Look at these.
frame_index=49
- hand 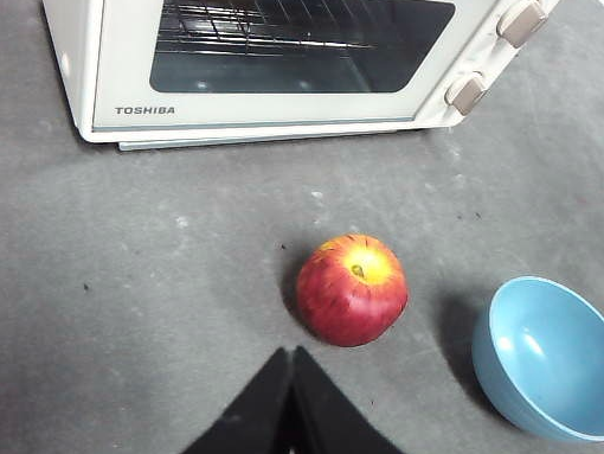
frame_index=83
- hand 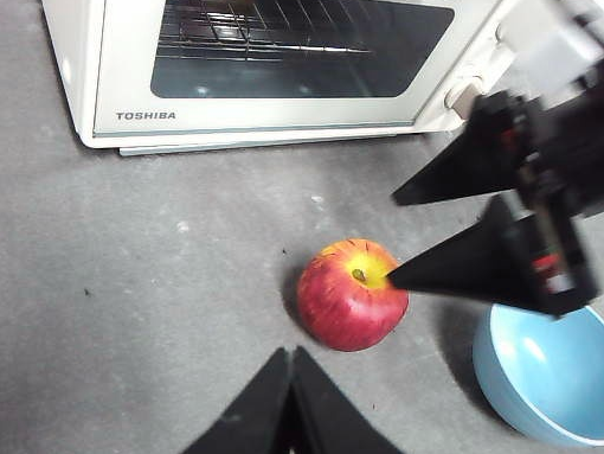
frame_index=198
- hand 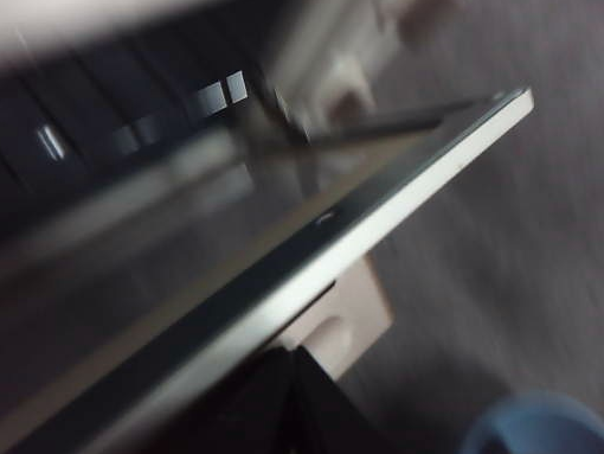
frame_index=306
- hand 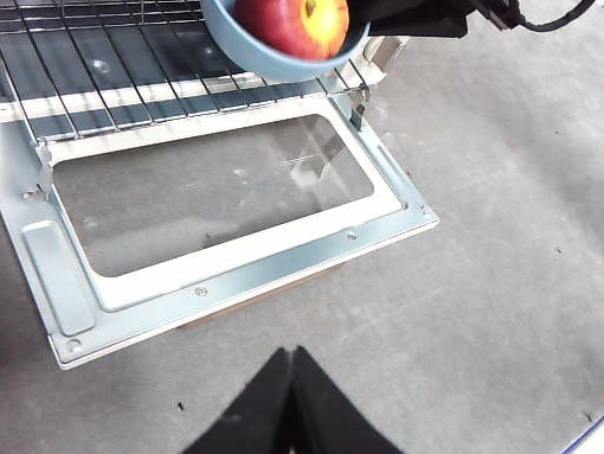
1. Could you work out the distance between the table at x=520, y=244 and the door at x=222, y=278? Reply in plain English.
I'd say 31.6 cm.
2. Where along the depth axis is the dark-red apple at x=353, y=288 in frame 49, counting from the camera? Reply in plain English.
That's 33.9 cm.
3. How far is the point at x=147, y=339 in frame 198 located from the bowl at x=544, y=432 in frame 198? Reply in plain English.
26.6 cm
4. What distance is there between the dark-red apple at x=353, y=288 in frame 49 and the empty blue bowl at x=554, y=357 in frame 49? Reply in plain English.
I get 20.0 cm.
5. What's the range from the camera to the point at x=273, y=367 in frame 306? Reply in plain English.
10.8 cm, roughly.
